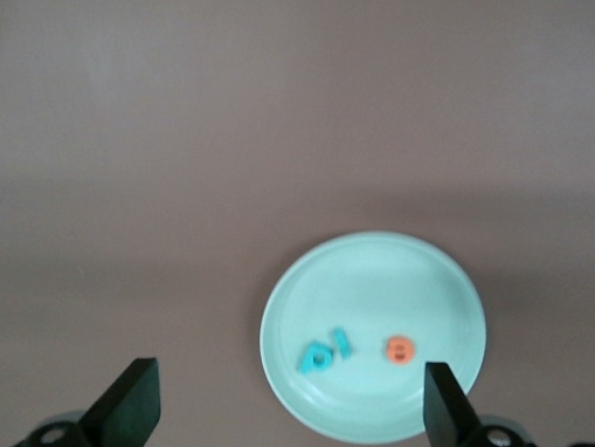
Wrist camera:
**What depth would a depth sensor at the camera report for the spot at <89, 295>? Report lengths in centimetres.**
Approximately 43.4 cm.

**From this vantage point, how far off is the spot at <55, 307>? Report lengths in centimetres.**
Approximately 43.9 cm.

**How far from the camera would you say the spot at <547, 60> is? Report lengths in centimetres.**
Approximately 35.8 cm.

